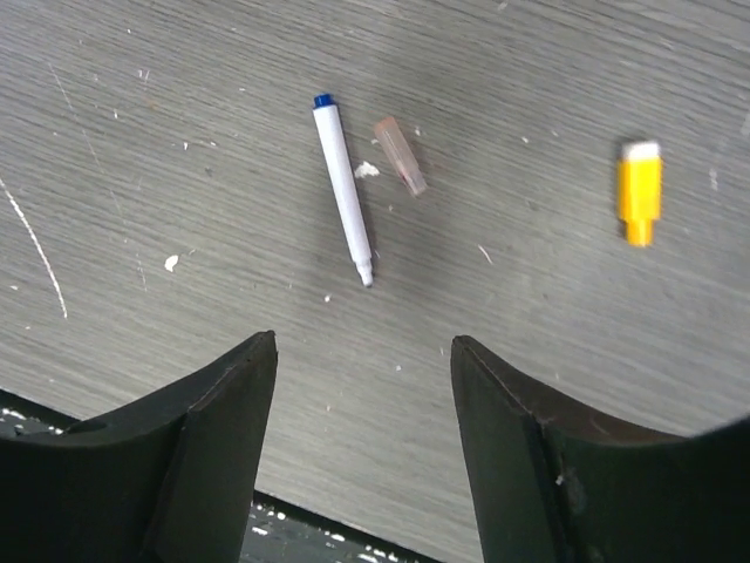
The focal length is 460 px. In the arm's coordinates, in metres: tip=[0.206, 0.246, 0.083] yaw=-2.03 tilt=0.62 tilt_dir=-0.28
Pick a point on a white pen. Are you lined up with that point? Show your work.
White pen: at (326, 112)
Where the gripper would land if lowered vertically: (383, 285)
Offset right in the image: about -0.023 m
Offset up in the image: about 0.076 m
Image right, in the arm's axes = (cos(yaw), sin(yaw)) = (cos(-2.03), sin(-2.03)) = (-0.443, -0.896)
Image up, in the arm's axes = (-sin(yaw), cos(yaw)) = (0.896, -0.443)
Move = offset right * image right + offset up * image up = -0.023 * (-0.443, -0.896) + 0.076 * (0.896, -0.443) = (0.078, -0.013) m
Target = tip + move = (0.206, 0.246) + (0.078, -0.013) = (0.284, 0.233) m
Distance to move = sqrt(0.078^2 + (-0.013)^2) = 0.079 m
Lined up (within 0.02 m)? 0.079 >= 0.02, so no
